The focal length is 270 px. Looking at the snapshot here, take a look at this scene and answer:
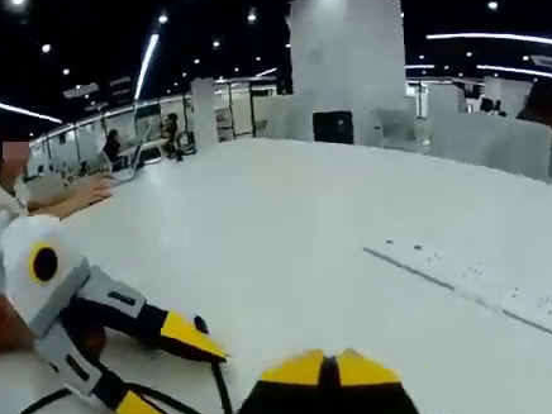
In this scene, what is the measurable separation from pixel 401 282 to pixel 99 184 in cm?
99.3

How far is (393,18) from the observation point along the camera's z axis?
2423 millimetres

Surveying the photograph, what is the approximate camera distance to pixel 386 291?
219 mm

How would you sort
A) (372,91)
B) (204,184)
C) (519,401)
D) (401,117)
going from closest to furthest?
(519,401) → (204,184) → (401,117) → (372,91)

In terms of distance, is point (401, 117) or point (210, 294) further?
point (401, 117)

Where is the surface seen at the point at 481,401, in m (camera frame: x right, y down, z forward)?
(0.120, 0.122, 0.093)

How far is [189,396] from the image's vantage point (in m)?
0.145

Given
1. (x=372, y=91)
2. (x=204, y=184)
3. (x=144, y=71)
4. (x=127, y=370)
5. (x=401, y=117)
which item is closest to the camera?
(x=127, y=370)

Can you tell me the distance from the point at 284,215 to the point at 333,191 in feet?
0.449

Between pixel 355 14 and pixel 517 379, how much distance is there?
3.091 metres

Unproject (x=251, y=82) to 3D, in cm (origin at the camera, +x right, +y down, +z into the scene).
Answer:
(-65.2, -279.5, 556.5)

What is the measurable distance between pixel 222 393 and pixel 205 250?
0.227 m

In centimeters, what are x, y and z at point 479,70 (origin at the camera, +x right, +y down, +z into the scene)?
(431.7, -323.8, 407.2)

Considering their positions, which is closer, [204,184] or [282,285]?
[282,285]

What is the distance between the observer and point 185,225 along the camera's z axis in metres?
0.447

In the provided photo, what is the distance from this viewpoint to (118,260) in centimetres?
35.7

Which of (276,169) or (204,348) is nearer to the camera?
(204,348)

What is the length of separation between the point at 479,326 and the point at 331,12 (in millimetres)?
3143

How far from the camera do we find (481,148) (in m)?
0.689

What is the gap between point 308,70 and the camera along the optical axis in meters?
2.897

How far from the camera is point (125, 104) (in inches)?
218.66

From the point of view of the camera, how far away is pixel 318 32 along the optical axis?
101.04 inches

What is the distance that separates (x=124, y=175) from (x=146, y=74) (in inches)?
220.60
